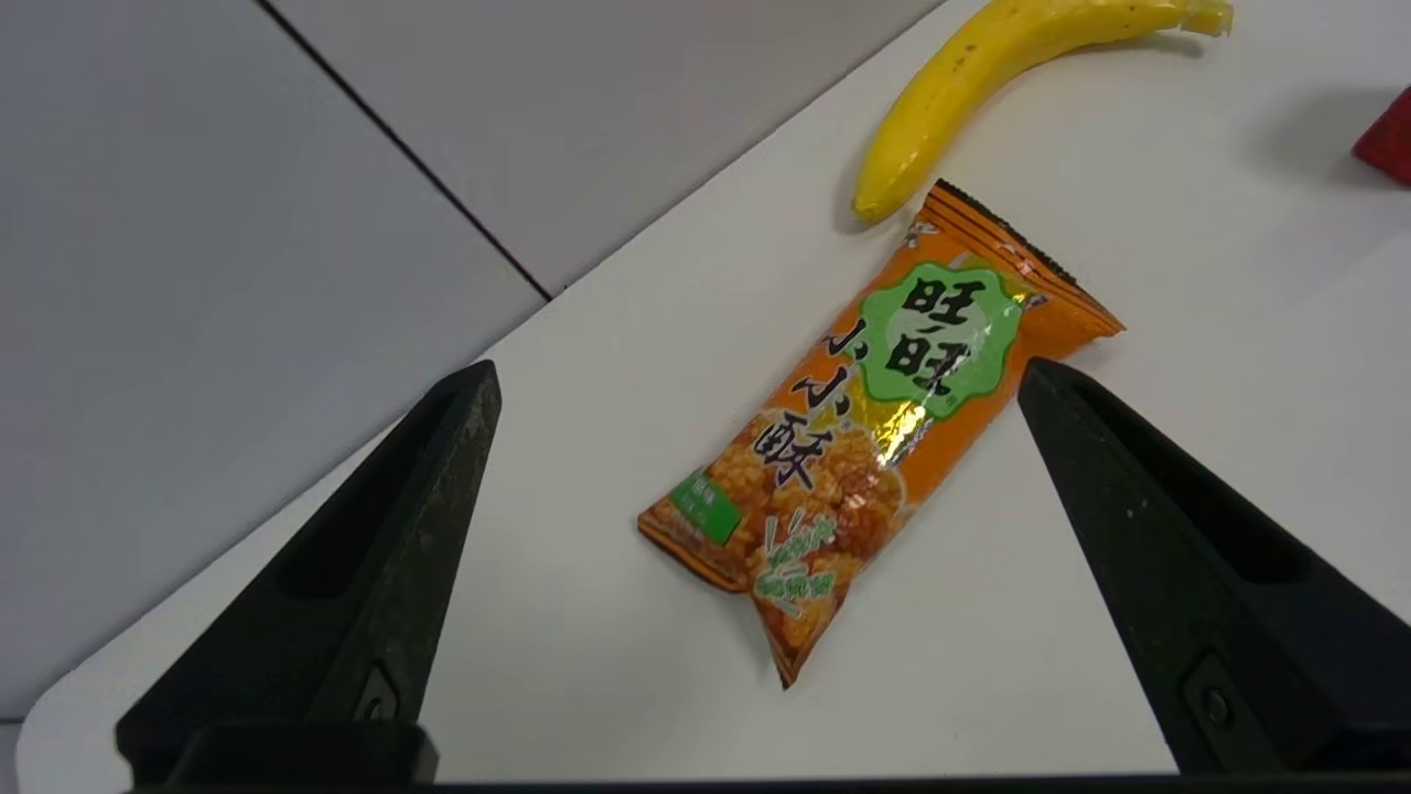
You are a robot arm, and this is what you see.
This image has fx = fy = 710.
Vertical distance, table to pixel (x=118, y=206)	18.7 cm
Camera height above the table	33.0 cm
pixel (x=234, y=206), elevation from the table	16.1 cm
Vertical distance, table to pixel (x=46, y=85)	22.5 cm
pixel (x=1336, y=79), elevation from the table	0.0 cm
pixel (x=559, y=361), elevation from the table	0.0 cm
